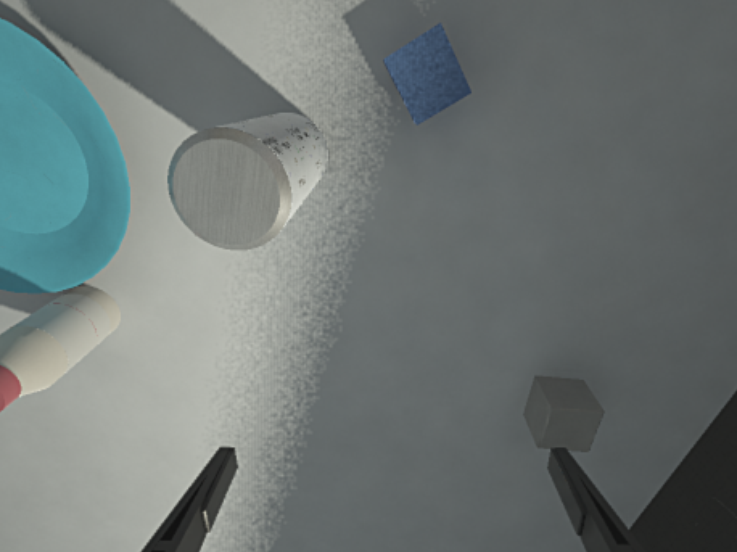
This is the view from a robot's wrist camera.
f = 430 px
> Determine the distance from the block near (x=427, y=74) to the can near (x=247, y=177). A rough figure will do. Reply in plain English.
~13 centimetres
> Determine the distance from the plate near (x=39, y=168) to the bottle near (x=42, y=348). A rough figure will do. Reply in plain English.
~13 centimetres
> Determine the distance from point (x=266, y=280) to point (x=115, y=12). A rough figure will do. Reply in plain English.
~20 centimetres
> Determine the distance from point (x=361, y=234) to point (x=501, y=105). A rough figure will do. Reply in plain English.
~13 centimetres
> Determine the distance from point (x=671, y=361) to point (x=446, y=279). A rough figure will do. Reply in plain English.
~21 centimetres
